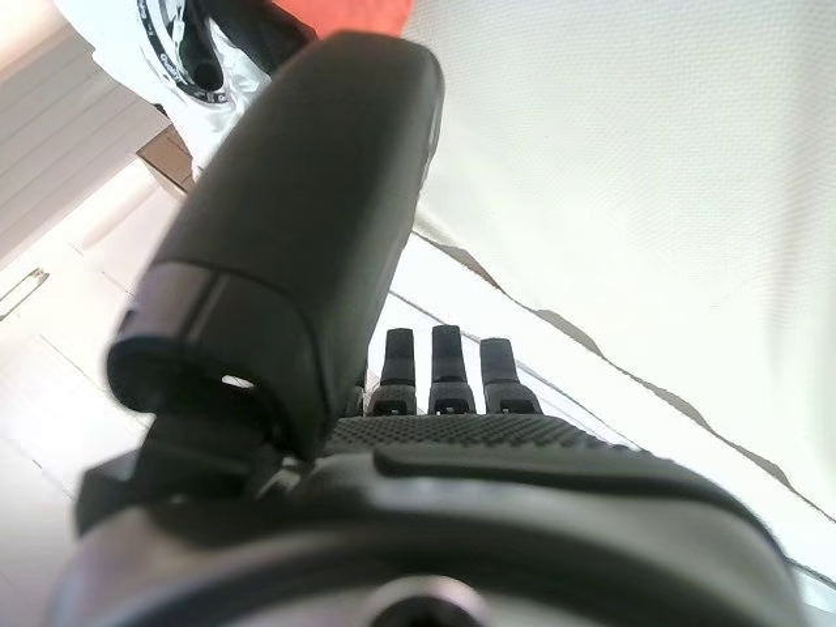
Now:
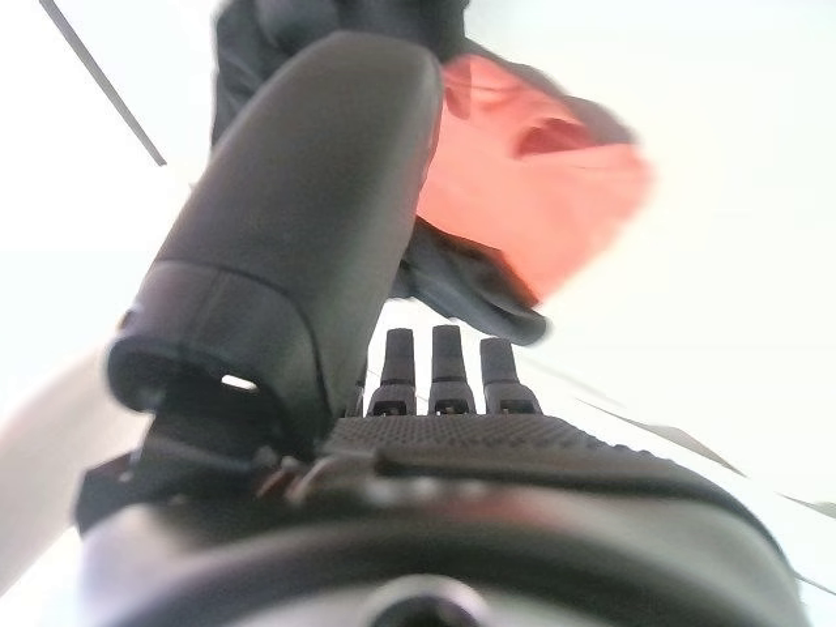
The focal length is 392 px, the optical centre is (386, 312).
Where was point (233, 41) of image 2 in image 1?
out of view
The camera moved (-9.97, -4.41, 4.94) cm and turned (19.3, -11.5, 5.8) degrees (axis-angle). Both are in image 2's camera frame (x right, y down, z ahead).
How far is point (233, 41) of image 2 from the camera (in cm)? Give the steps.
Match in image 1: out of view, so can't triangulate
Estimated depth ≈ 36.7 cm
